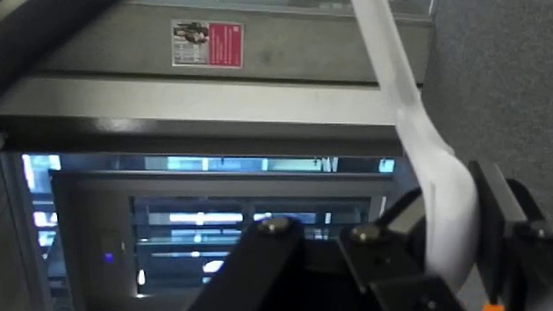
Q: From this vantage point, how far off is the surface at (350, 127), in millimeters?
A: about 4338 mm
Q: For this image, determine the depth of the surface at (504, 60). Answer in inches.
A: about 111.7 in
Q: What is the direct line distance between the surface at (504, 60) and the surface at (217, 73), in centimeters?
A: about 186.2 cm
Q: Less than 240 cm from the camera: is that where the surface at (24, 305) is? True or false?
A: false
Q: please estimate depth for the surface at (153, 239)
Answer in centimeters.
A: about 506.4 cm
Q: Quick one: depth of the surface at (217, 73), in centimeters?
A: about 394.5 cm
